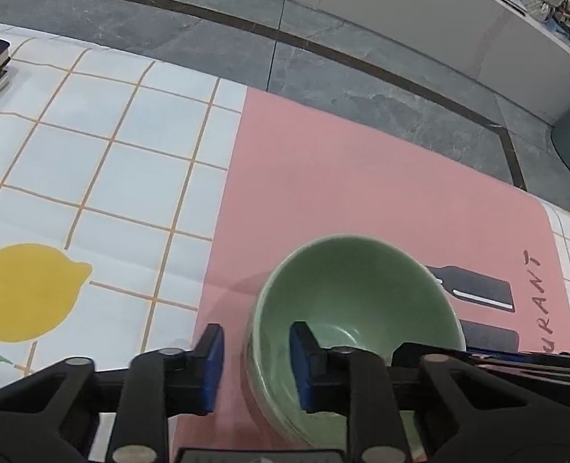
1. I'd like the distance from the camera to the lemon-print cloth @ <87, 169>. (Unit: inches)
The lemon-print cloth @ <87, 169> sits about 8.3 in away.
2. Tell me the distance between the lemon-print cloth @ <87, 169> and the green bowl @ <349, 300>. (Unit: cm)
Estimated: 15.2 cm.
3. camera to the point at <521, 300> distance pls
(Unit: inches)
The camera is 11.0 in from the point at <521, 300>.
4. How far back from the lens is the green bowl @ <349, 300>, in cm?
I'd estimate 19.1 cm.
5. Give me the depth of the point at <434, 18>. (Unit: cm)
113.6 cm.
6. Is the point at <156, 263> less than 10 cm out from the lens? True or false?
false
